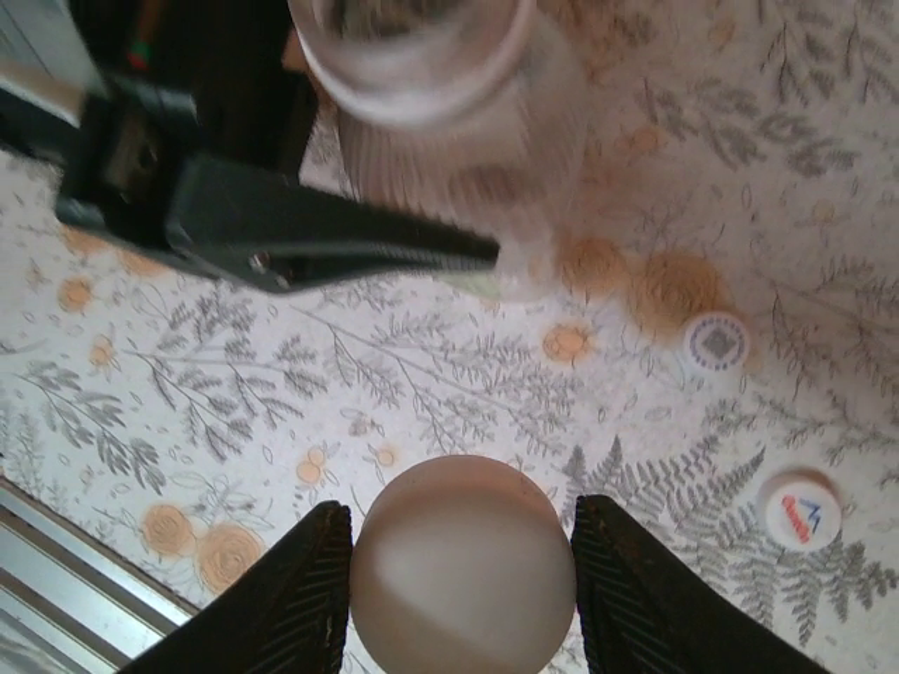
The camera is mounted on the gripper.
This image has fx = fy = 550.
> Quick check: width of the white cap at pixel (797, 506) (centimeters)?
3.3 cm.
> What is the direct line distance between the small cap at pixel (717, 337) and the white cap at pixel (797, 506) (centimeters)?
8.1 cm.
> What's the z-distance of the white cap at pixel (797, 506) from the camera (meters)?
0.239 m.
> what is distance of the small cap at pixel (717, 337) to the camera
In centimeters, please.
24.6 cm.
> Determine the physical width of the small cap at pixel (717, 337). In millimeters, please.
28 mm.
